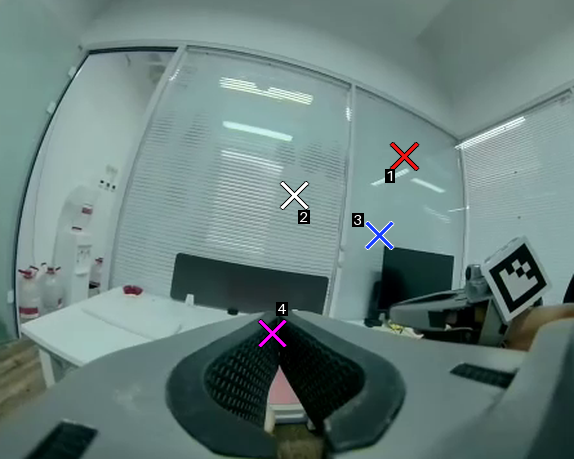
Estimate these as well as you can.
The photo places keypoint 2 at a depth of 105 cm.
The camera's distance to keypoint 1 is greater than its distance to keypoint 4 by 118 cm.
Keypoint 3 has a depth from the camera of 117 cm.
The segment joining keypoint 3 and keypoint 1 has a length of 65 cm.
